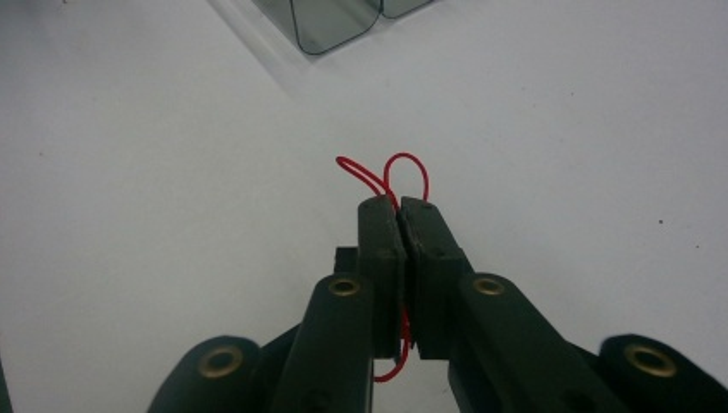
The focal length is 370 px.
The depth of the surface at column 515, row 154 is 196 mm.
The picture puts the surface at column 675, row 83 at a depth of 222 mm.
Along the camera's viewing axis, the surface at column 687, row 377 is 54 mm out.
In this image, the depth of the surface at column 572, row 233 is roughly 175 mm.
